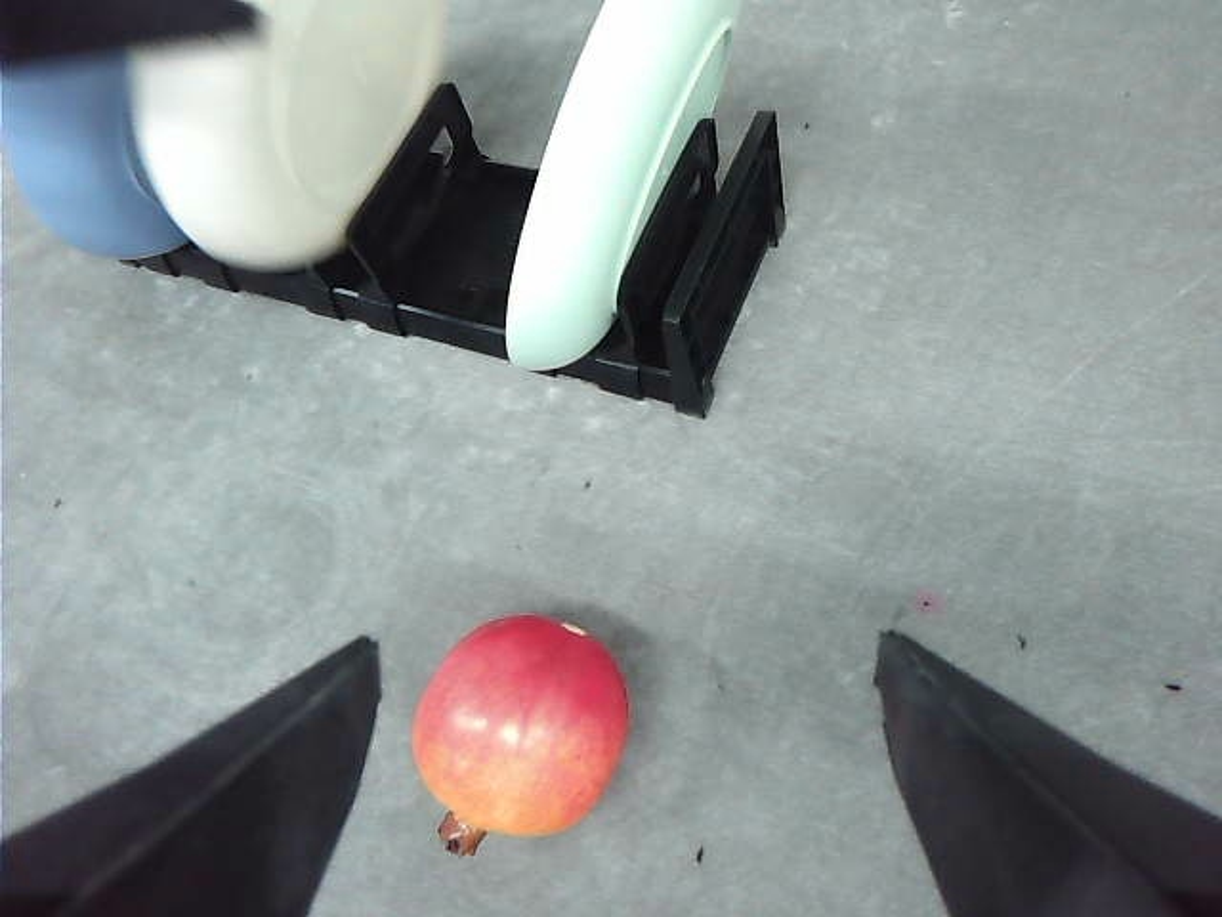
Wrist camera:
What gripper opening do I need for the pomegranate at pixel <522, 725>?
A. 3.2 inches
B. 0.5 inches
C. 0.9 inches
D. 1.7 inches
A

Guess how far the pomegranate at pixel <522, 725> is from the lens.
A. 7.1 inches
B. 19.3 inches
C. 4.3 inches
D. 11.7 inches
D

